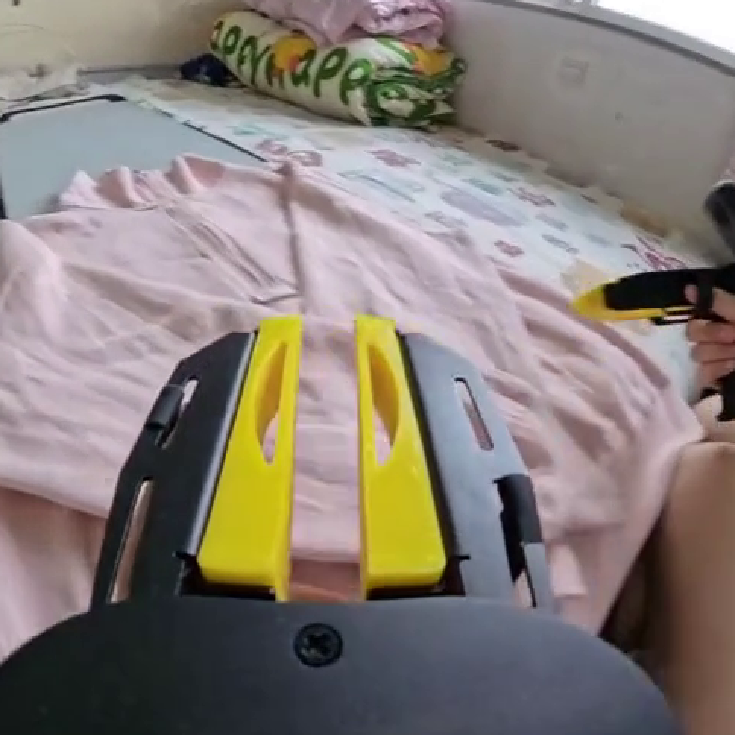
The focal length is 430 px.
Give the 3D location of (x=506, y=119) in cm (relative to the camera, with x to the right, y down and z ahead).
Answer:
(78.1, -130.7, 198.9)

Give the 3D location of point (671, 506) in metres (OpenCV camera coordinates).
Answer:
(0.397, 0.191, 0.469)

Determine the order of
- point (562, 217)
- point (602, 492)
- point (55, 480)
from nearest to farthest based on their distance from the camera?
point (55, 480)
point (602, 492)
point (562, 217)

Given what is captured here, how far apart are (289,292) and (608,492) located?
481mm

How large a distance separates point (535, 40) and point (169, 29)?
2.356 meters

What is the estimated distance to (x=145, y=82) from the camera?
1950 millimetres

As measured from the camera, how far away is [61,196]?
0.642m

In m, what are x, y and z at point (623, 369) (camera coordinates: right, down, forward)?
(0.394, 0.013, 0.596)

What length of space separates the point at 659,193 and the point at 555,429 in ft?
5.925

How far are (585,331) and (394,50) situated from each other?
1757mm

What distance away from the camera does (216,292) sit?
1.819 feet

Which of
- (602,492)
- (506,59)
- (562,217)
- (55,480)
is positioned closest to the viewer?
(55,480)

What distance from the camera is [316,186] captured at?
0.815 metres

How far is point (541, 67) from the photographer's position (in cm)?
172.1

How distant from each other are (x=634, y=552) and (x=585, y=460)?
12.7 cm

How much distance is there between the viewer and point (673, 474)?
0.502 metres

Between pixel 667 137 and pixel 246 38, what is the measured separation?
2267mm

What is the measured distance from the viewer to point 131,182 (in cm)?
72.1

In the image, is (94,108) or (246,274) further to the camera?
(94,108)

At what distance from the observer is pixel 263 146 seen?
120.0 centimetres

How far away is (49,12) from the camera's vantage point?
1.512 m

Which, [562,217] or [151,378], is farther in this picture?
[562,217]

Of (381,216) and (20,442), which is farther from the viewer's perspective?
(381,216)
